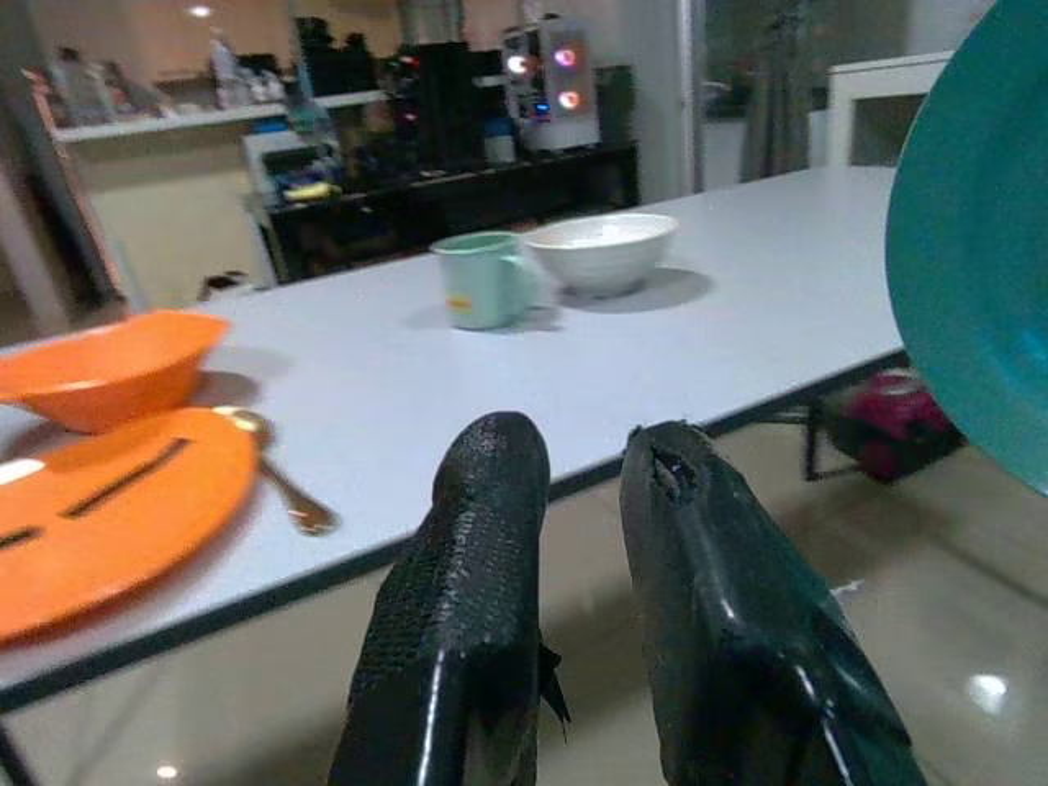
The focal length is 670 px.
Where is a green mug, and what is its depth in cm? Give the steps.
Position in the image: (493, 287)
Opposite edges: (446, 291), (530, 267)
Span in pixels = sqrt((530 - 446)^2 + (291 - 267)^2) = 87 px
Actual span ≈ 8.1 cm
Distance from the camera = focal length * actual span / span in pixels = 670 * 8.1 / 87 = 62.4 cm
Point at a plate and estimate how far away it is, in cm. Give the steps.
Position in the image: (970, 195)
Opposite edges: (967, 40), (967, 434)
Span in pixels = 434 - 40 = 394 px
Actual span ≈ 14.4 cm
Distance from the camera = focal length * actual span / span in pixels = 670 * 14.4 / 394 = 24.5 cm
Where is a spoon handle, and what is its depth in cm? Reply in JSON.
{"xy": [311, 516], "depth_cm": 35.3}
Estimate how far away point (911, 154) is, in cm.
25.5
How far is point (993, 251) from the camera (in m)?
0.25
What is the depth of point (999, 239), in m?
0.25
